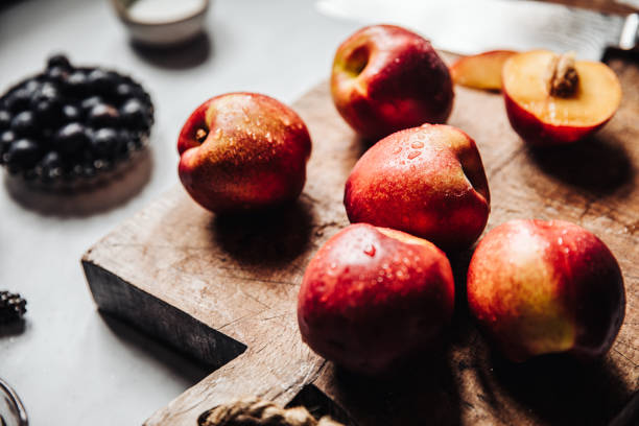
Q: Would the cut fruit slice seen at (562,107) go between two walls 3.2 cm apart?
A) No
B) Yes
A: A
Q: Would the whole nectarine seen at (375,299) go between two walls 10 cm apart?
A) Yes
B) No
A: A
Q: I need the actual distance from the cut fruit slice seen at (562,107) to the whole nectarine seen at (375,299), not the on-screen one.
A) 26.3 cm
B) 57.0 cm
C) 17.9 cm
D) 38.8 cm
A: C
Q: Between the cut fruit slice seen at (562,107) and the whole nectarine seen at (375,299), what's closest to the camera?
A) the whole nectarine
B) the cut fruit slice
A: A
